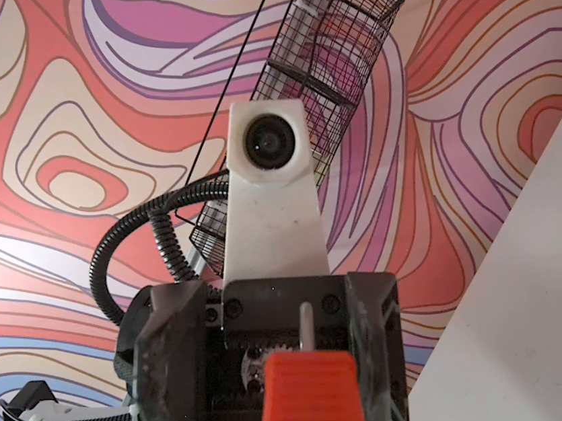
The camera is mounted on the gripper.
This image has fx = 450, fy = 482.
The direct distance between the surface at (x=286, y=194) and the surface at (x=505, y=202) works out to 58 cm.
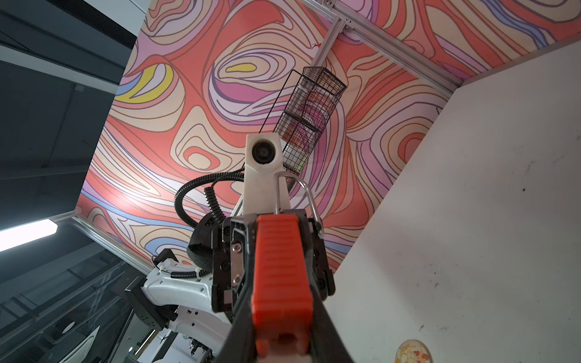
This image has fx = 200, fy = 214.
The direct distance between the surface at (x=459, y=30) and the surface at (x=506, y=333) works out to 55 cm.
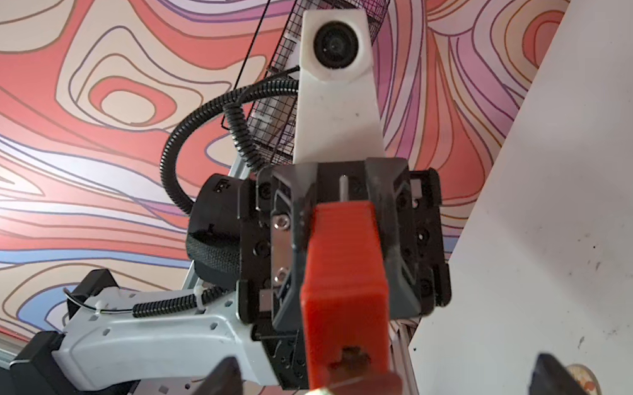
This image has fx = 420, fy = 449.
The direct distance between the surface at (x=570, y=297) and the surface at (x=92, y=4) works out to 76 cm.
